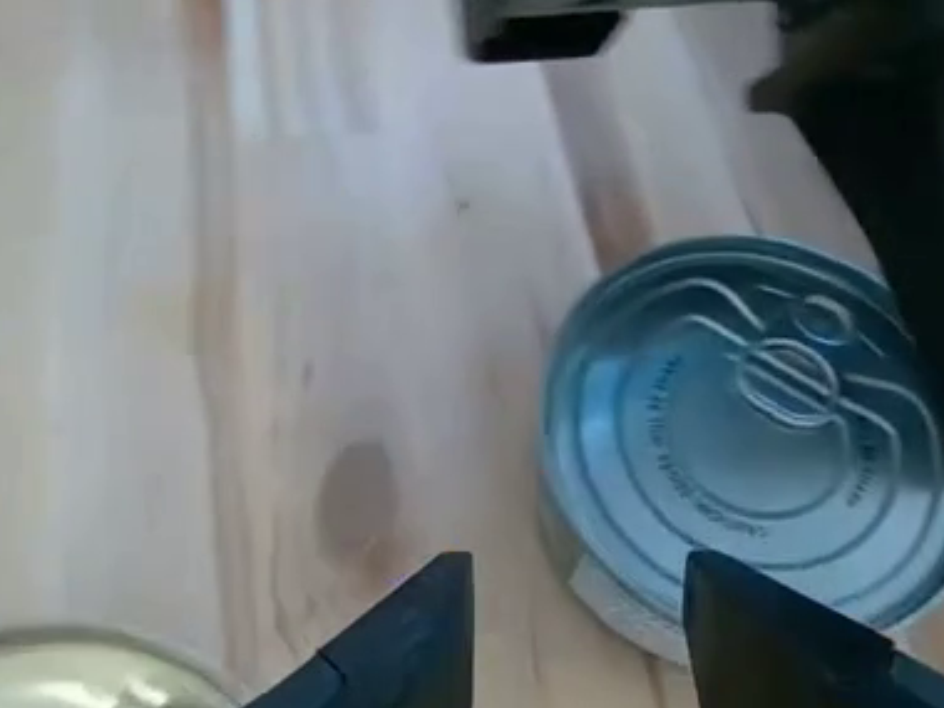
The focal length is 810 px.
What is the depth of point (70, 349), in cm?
18.4
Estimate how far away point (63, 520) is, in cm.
16.6
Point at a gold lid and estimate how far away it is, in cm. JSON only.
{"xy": [6, 706], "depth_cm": 11.3}
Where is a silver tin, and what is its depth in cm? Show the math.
Location: (761, 433)
Endpoints: (542, 473), (937, 412)
Apparent size = sqrt((937 - 542)^2 + (473 - 412)^2) = 400 px
Actual size ≈ 7.6 cm
Distance from the camera = focal length * actual size / apparent size = 810 * 7.6 / 400 = 15.4 cm
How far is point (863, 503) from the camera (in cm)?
14.6
